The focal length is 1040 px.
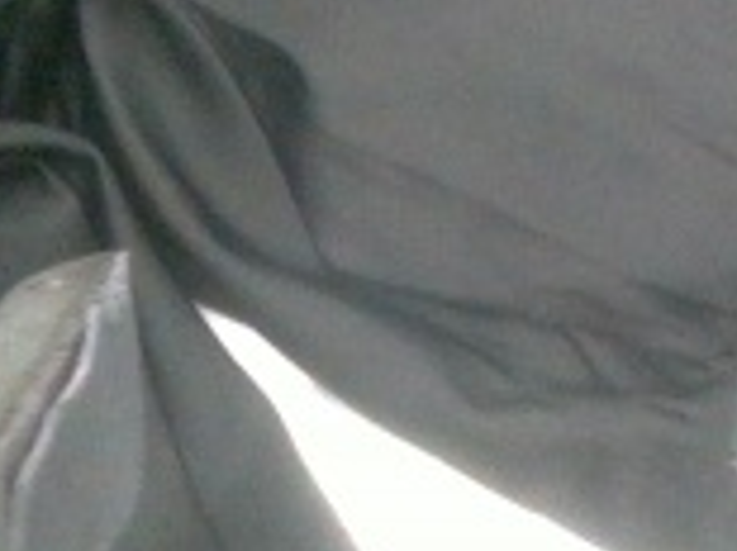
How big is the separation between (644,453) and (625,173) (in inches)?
2.24

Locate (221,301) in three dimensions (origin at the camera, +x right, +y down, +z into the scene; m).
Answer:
(-0.024, 0.004, 0.166)

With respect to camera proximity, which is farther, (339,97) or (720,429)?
(339,97)

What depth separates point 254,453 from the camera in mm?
148

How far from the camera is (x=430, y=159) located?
188 millimetres

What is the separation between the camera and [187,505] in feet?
0.460

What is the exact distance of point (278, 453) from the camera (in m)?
0.149

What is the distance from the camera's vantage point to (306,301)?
0.550 ft

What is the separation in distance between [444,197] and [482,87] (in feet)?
0.098

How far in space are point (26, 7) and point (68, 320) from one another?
4.46 inches

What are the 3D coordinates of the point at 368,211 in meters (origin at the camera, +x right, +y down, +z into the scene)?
(0.000, -0.011, 0.180)

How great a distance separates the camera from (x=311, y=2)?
206 mm

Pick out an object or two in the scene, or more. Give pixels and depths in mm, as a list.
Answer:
- creased cloth (468, 163): 189 mm

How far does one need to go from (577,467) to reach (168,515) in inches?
2.45

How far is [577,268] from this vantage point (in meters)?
0.180

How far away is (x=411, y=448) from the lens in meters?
0.156
